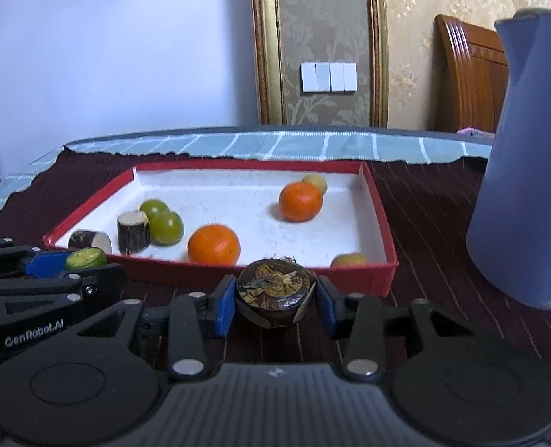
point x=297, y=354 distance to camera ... 176 mm
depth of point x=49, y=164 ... 614 mm
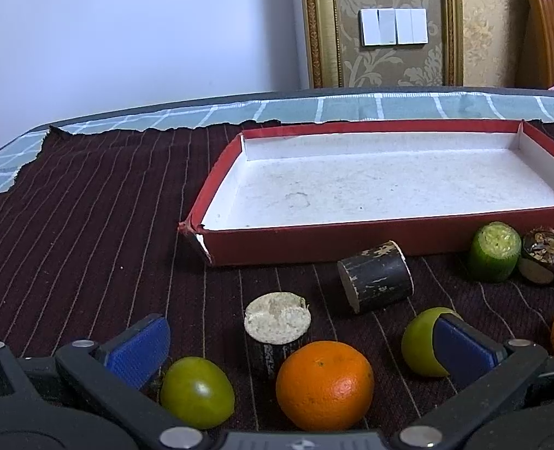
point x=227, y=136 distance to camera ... 525 mm
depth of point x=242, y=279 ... 272 mm
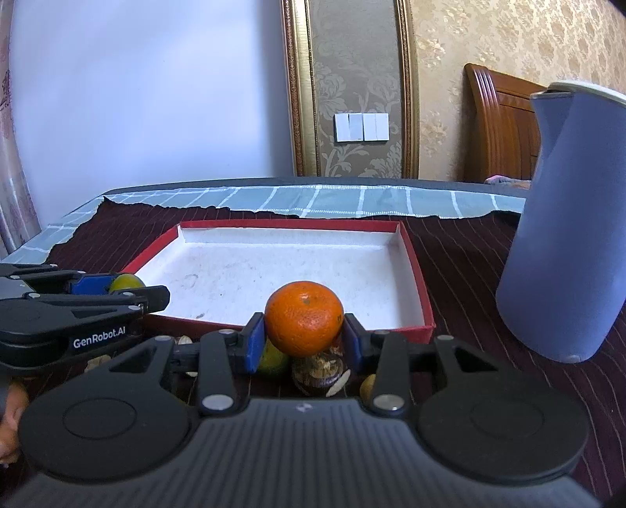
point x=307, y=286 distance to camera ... 141 mm
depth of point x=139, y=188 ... 804 mm
